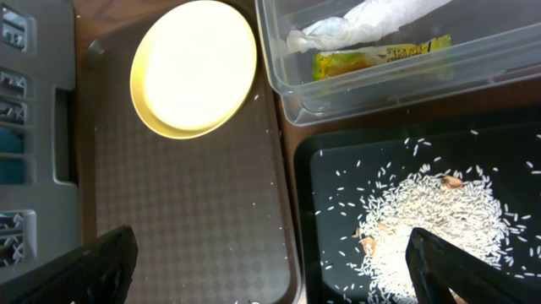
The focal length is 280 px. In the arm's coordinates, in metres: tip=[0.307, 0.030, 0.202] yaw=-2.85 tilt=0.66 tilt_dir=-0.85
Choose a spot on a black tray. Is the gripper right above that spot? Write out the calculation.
Black tray: pixel (505, 144)
Where the gripper would land: (330, 214)
Offset right in the image: about 0.161 m
Offset up in the image: about 0.066 m
Image right, in the arm's axes = (cos(yaw), sin(yaw)) = (cos(-2.85), sin(-2.85)) = (-0.958, -0.287)
Image up, in the arm's axes = (-sin(yaw), cos(yaw)) = (0.287, -0.958)
Move = offset right * image right + offset up * image up = 0.161 * (-0.958, -0.287) + 0.066 * (0.287, -0.958) = (-0.135, -0.109) m
New position = tip + move = (0.307, 0.030) + (-0.135, -0.109) = (0.172, -0.079) m
Length of the move = sqrt((-0.135)^2 + (-0.109)^2) = 0.174 m
Lined up (within 0.02 m)? 0.174 >= 0.02, so no
